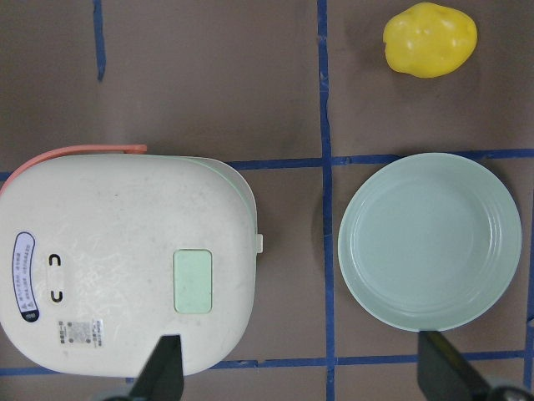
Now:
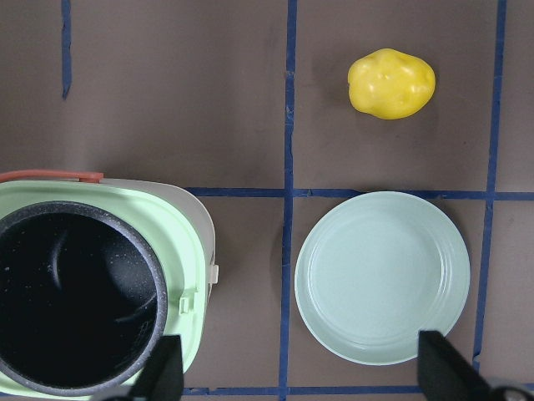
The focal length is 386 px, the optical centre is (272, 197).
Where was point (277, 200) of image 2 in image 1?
[315, 169]
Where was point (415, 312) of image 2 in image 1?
[464, 277]
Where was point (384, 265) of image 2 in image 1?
[429, 230]
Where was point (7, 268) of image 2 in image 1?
moved
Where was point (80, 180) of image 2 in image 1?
[125, 152]
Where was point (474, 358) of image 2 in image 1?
[528, 323]
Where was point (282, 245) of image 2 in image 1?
[323, 215]
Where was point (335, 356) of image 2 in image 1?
[382, 325]
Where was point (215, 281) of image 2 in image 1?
[260, 250]
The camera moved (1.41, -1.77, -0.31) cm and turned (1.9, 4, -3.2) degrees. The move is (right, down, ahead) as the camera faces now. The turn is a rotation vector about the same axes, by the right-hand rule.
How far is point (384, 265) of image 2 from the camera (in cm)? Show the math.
Match in image 1: (429, 230)
Lens distortion: small
Without the rotation = (429, 230) rotated by (-1.9, -4, 3.2) degrees = (397, 250)
Disparity in y = 250 − 265 = -15 px
Pixels from centre = 250 − 197 = 53 px
Depth = (focal length × move down − pixels from centre × move ahead) / disparity = (386 × (-1.77) − 53 × (-0.31)) / (-15) = (-683.22 − (-16.43)) / (-15) = -666.79 / (-15) = 44.5 cm
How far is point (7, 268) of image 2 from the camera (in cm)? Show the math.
Match in image 1: it moved, so can't triangulate
Depth ≈ 26.8 cm
